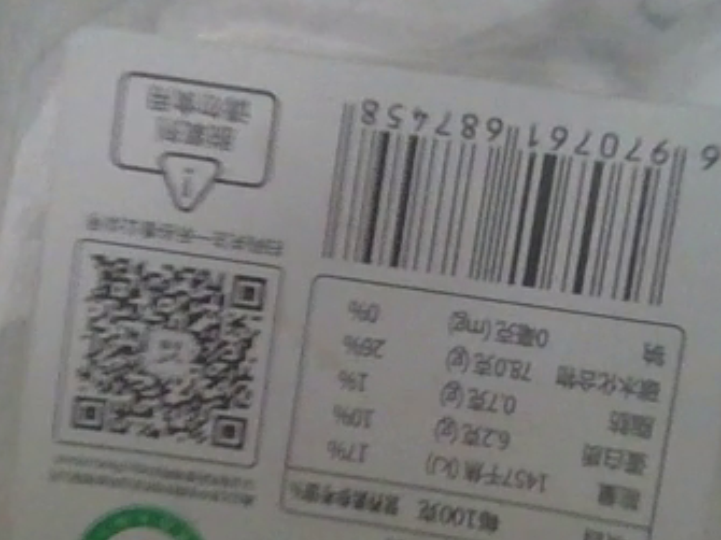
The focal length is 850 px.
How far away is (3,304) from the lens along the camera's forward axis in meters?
0.13

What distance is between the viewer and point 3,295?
126 mm

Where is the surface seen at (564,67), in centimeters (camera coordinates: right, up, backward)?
(2.9, 2.9, -12.7)

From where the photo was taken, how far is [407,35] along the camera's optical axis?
12.7cm

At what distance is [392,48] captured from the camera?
4.98 inches

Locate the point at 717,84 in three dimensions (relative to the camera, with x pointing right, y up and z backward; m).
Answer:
(0.051, 0.026, -0.127)

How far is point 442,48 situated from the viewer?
0.415ft

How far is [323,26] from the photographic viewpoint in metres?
0.13

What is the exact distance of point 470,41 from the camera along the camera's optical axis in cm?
12.6

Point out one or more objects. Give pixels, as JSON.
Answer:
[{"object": "barcode", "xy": [517, 205]}]

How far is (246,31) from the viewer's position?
0.417 ft
